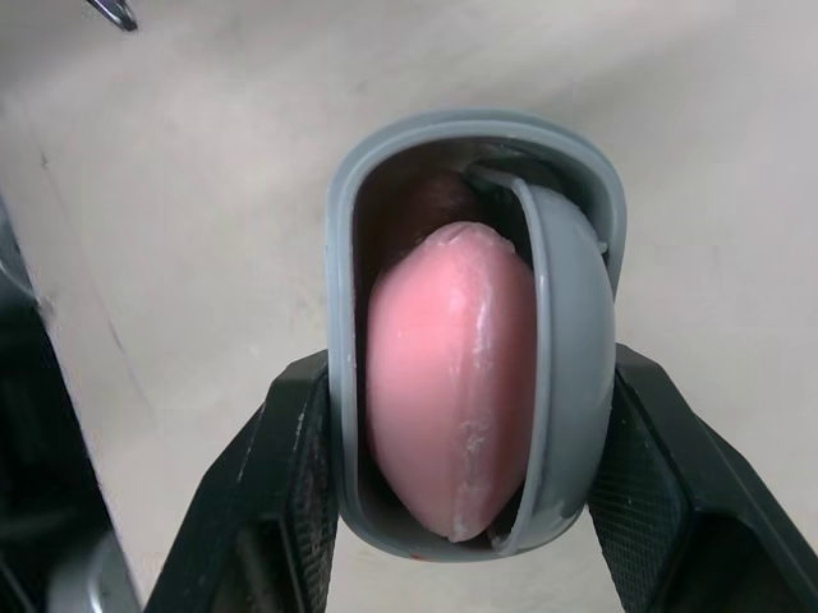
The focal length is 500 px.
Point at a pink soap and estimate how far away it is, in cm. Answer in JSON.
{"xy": [453, 309], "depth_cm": 6.1}
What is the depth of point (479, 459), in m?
0.062
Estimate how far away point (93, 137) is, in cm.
22.8
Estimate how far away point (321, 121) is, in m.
0.213
